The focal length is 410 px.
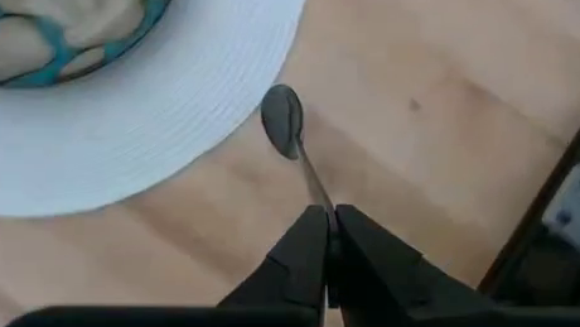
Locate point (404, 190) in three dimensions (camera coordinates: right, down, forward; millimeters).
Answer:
(82, 19, 296)

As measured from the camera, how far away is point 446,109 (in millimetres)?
300

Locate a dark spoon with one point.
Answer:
(289, 138)

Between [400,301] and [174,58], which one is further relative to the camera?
[174,58]

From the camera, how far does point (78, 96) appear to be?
27.2 cm

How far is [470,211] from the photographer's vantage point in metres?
0.300

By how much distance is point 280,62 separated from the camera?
11.27 inches

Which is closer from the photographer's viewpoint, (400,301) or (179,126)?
(400,301)

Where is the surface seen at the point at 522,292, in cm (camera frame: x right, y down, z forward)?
(15.4, 8.5, 27.1)

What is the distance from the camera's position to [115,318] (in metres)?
0.034

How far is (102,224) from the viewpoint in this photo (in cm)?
27.7

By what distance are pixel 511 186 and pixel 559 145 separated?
0.050 metres

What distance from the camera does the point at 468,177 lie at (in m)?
0.300

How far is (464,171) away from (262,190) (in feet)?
0.488

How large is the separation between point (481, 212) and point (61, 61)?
0.308 metres

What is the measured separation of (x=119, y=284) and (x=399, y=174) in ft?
0.686

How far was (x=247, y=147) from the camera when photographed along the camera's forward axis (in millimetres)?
286

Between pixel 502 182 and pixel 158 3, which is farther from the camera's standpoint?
pixel 502 182
